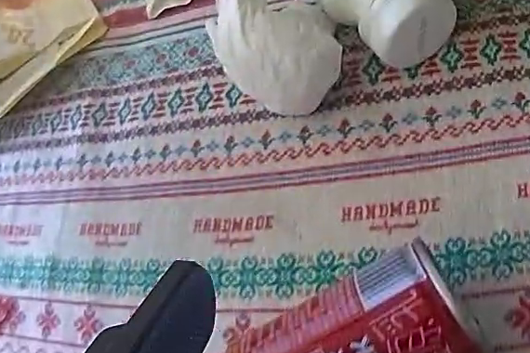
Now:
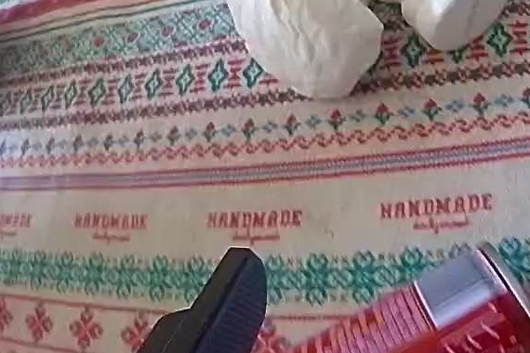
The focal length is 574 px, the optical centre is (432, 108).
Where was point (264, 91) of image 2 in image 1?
[243, 110]
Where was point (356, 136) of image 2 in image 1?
[322, 148]
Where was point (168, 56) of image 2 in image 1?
[162, 81]
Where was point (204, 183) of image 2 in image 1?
[191, 193]
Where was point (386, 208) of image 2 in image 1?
[346, 212]
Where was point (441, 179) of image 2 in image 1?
[395, 185]
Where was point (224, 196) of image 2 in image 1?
[208, 204]
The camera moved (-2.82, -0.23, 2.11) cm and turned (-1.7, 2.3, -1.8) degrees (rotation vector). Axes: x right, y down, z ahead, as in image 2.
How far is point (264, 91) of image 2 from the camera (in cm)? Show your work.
In image 1: (243, 110)
Lens distortion: too large to triangulate
Depth by eye: about 23.6 cm
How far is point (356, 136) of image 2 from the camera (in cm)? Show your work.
In image 1: (322, 148)
Lens distortion: small
Without the rotation = (322, 148) rotated by (1.7, -2.3, 1.8) degrees = (297, 127)
Disparity in x = 297 - 356 = -59 px
Pixels from centre = 297 - 432 = -135 px
Depth = (focal length * move right - pixels from centre * move ahead) / disparity = (574 * (-2.82) - (-135) * 2.11) / (-59) = (-1618.68 - (-284.85)) / (-59) = -1333.83 / (-59) = 22.6 cm
